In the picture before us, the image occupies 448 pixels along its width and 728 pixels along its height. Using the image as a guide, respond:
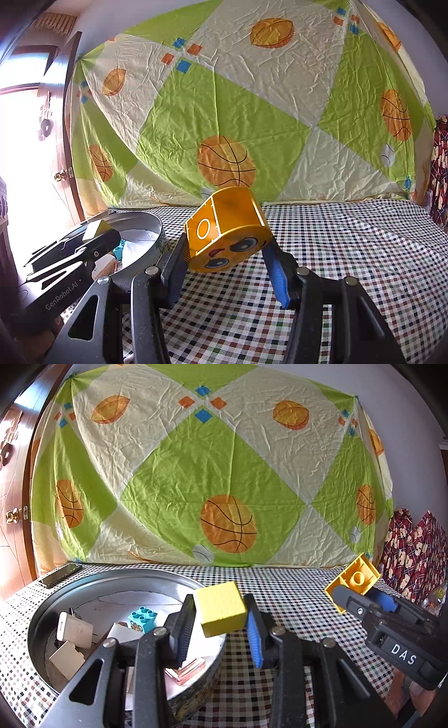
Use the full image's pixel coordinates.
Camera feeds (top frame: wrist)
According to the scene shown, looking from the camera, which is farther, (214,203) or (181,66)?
(181,66)

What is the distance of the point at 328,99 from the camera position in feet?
1.095

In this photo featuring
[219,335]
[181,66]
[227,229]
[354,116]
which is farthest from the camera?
[181,66]

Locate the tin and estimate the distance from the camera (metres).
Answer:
[140, 221], 0.369 metres

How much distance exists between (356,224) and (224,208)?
352 mm

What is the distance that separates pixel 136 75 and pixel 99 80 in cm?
23.8

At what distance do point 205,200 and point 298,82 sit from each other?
1.417ft

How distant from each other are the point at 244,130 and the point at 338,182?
285 millimetres

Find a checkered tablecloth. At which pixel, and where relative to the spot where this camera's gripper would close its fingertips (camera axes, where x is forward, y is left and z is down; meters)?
(336, 252), offset (0.108, -0.187, 0.065)

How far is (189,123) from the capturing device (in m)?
0.434

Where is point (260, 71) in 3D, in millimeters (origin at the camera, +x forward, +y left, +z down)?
(354, -87, -308)

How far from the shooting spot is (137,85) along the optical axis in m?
0.429

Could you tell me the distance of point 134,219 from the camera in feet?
1.220

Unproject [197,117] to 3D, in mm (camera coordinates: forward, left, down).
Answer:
(425, 75, -200)

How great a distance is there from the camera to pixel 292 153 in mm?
402

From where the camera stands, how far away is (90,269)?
0.092m

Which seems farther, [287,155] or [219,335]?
[287,155]

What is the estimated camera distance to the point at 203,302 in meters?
0.189

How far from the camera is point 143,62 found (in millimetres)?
400
